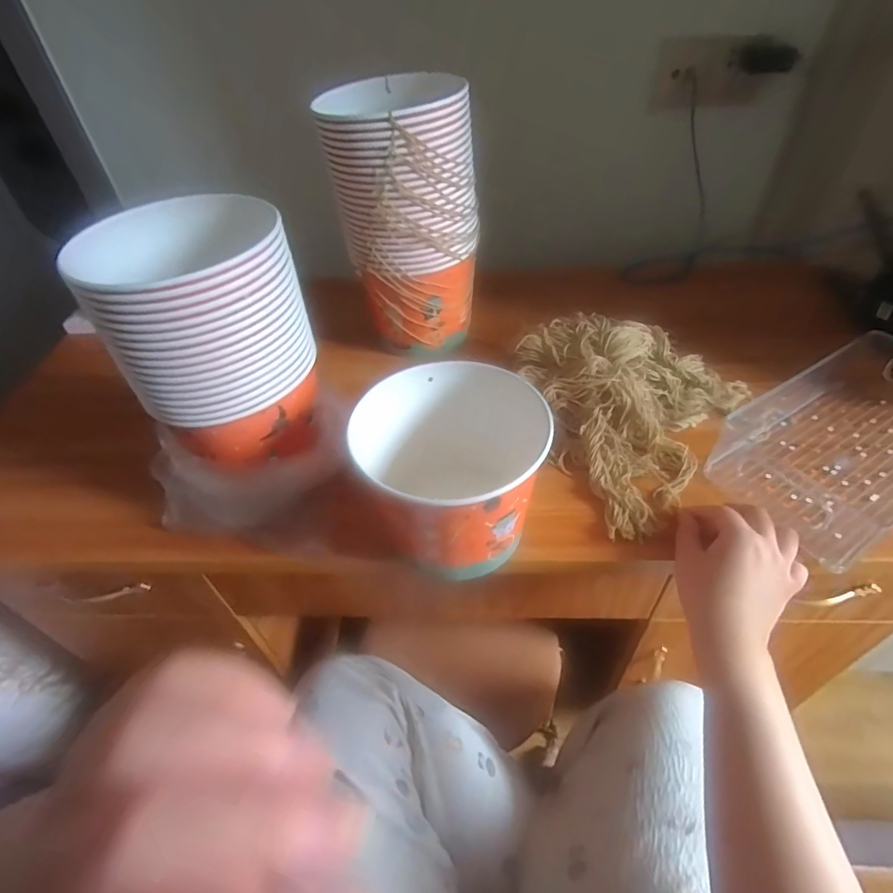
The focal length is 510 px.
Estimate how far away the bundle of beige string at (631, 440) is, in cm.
56.8
